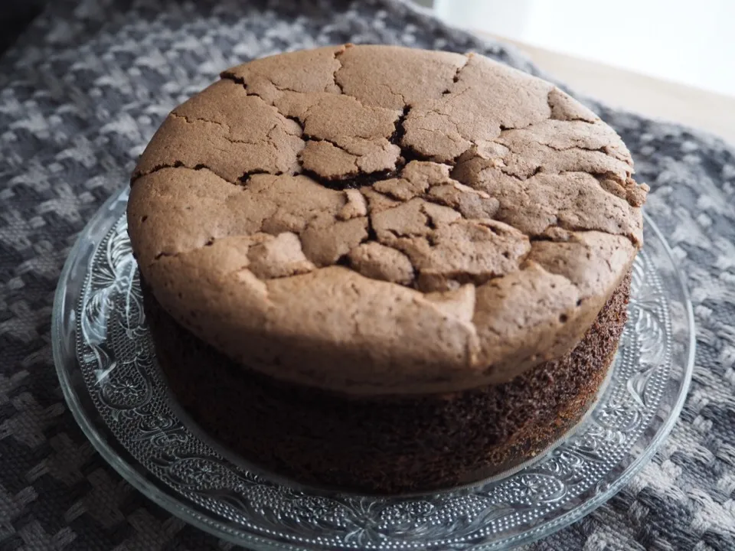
How wide is the round cake seen at (384, 262), so I know how far to open the claw?
A. 35 centimeters B. 20 centimeters
Answer:
B. 20 centimeters
Estimate depth: the round cake seen at (384, 262).
A. 22 centimeters B. 44 centimeters C. 31 centimeters
Answer:
B. 44 centimeters
